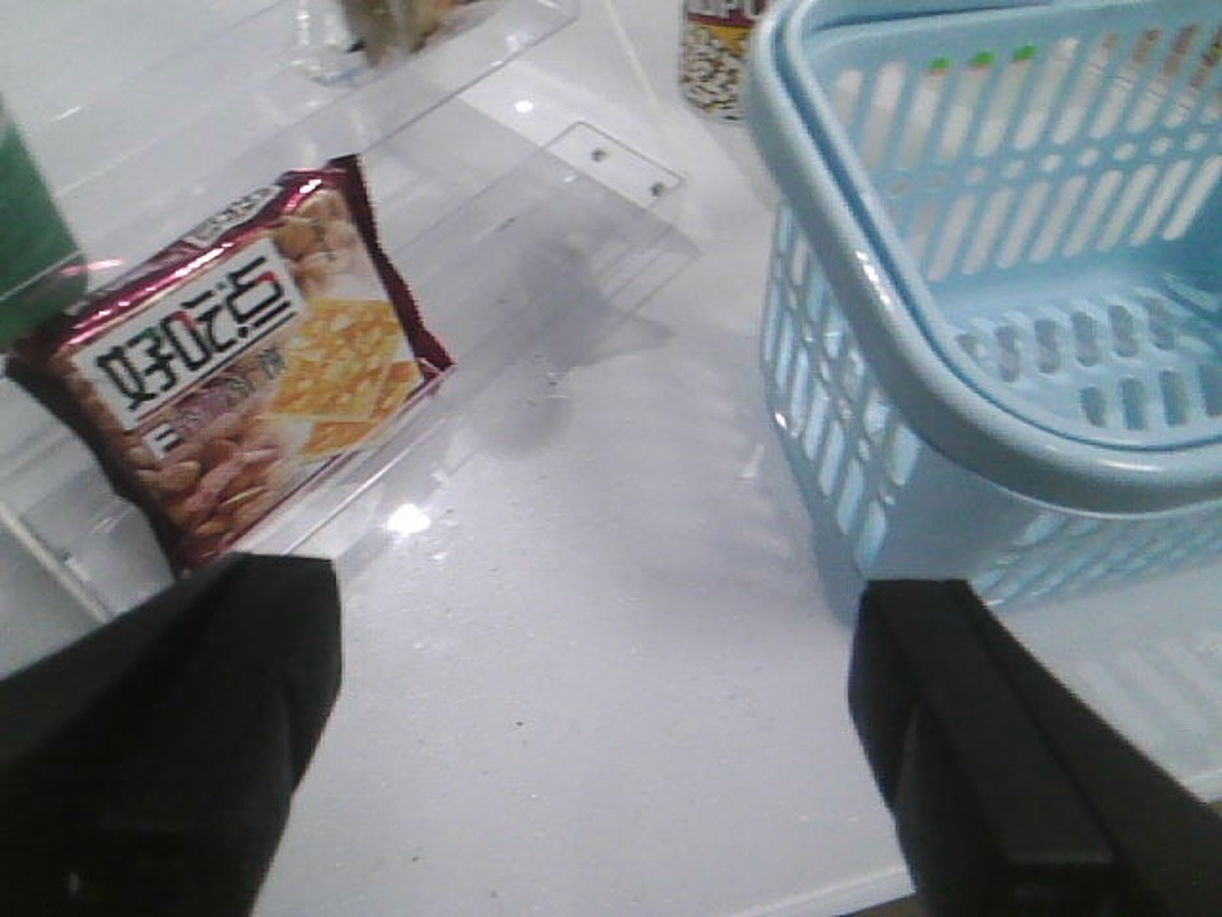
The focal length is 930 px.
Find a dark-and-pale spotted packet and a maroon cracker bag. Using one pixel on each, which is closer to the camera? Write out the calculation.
Dark-and-pale spotted packet: at (724, 54), depth ≈ 55.5 cm
Maroon cracker bag: at (239, 365), depth ≈ 35.8 cm
Depths: 35.8 < 55.5
Closer: maroon cracker bag
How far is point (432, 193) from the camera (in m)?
0.551
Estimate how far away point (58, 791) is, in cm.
6.9
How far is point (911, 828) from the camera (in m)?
0.090
